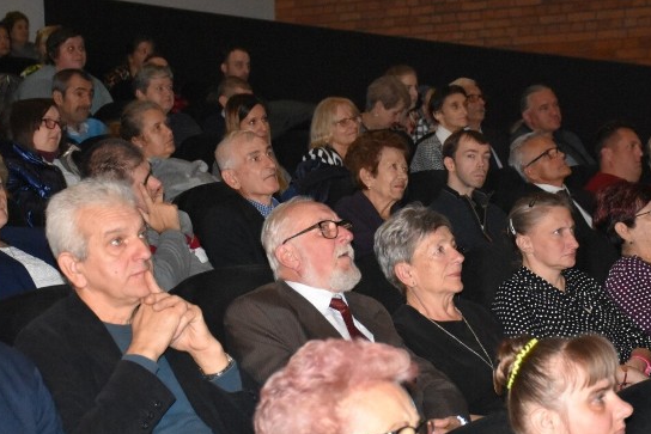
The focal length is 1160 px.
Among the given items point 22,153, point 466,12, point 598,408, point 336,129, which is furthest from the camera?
point 466,12

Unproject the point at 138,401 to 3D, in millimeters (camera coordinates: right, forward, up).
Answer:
(-380, 2347, -374)

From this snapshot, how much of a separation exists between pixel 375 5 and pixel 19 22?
3192 mm

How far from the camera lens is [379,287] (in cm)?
381

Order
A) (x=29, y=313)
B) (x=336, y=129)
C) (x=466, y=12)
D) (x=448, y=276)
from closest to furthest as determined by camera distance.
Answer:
(x=29, y=313) < (x=448, y=276) < (x=336, y=129) < (x=466, y=12)

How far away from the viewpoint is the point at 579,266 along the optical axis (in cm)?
443

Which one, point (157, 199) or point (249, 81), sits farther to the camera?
point (249, 81)

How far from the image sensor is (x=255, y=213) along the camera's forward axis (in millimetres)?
4434

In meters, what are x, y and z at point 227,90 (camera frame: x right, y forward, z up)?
(-0.56, 6.74, 0.73)

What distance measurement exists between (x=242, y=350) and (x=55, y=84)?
3410mm

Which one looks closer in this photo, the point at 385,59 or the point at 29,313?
the point at 29,313

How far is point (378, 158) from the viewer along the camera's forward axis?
16.0 feet

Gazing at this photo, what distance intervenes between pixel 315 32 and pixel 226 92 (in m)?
2.28

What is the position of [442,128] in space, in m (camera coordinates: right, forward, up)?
(0.64, 6.41, 0.49)

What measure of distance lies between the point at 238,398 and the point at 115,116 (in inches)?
176

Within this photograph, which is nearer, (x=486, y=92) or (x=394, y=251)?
(x=394, y=251)

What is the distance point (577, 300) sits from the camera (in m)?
3.93

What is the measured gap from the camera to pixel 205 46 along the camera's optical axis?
9.09m

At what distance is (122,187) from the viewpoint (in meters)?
2.91

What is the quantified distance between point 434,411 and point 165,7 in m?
6.62

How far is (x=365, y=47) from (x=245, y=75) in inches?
42.0

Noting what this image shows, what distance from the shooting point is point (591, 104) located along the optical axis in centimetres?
797

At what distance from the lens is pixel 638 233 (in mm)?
4215
